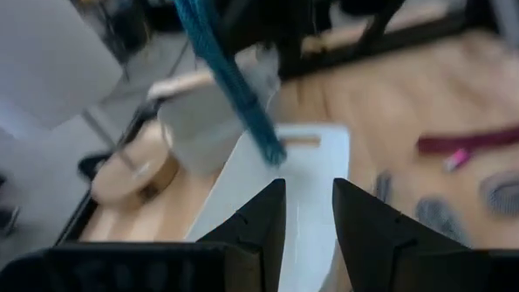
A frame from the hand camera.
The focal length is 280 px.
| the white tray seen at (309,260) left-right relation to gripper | right |
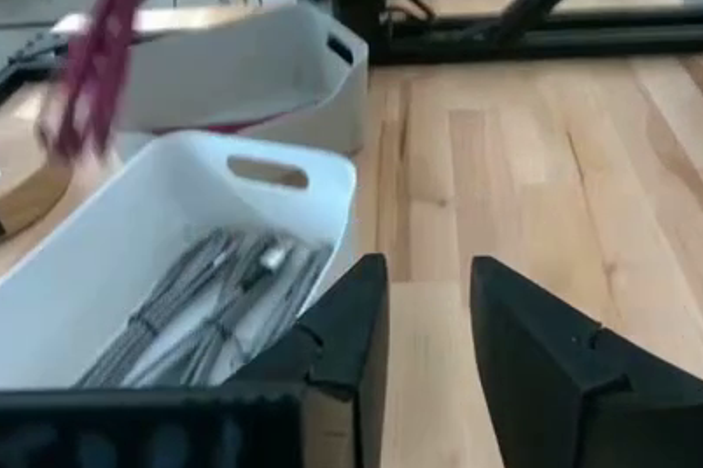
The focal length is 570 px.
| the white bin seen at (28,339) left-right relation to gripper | left |
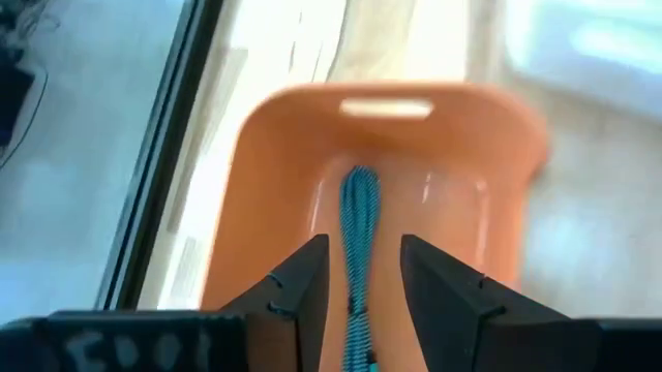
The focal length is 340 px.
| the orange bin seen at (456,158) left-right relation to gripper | right |
